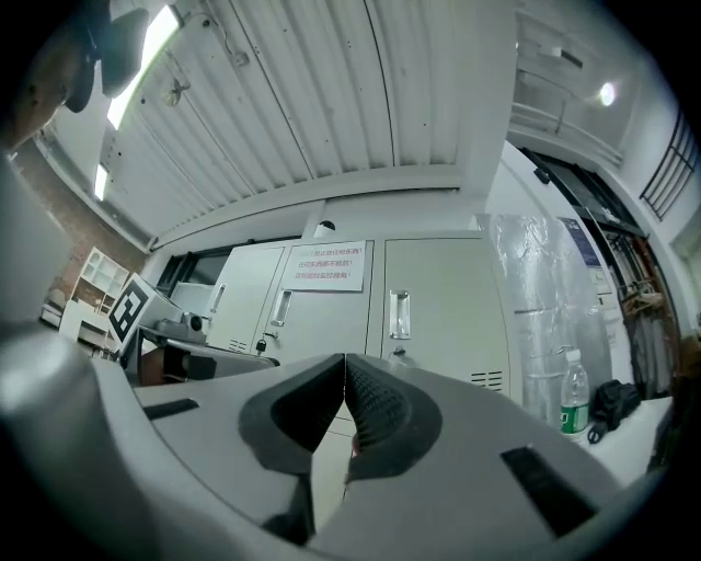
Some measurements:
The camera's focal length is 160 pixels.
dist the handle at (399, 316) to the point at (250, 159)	1.746 metres
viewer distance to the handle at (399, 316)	0.332 metres
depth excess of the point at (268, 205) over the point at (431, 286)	1.104 metres
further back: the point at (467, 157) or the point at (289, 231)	the point at (289, 231)
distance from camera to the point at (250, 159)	1.187 metres
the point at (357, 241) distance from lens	0.457 metres
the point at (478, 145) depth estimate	0.707 metres
